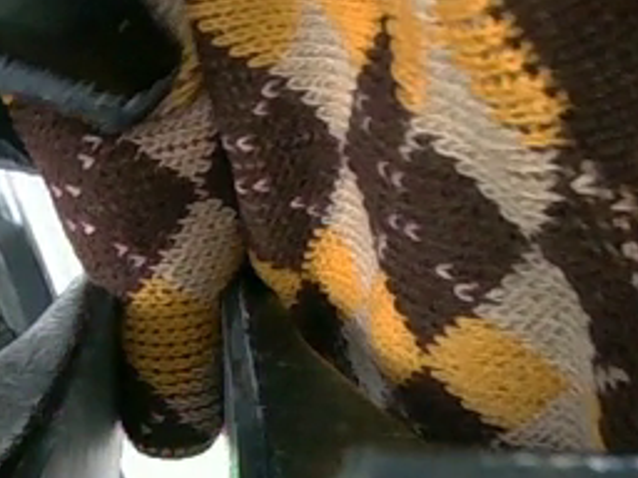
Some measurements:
**Which of the spot at pixel (190,265) and the spot at pixel (636,369) is the camera farther from?**
the spot at pixel (190,265)

**Please compute the straight-line distance between the spot at pixel (225,334) and the spot at pixel (287,90).**
3.1 centimetres

**Tell which is farther away: the spot at pixel (225,334) or the spot at pixel (631,130).**
the spot at pixel (225,334)

**Depth reading at the spot at pixel (287,90)?**
10.4 centimetres

**How far away from the viewer does the spot at pixel (566,230) sit?**
7.6 centimetres

**Give me the depth of the spot at pixel (442,412).**
9.7 centimetres

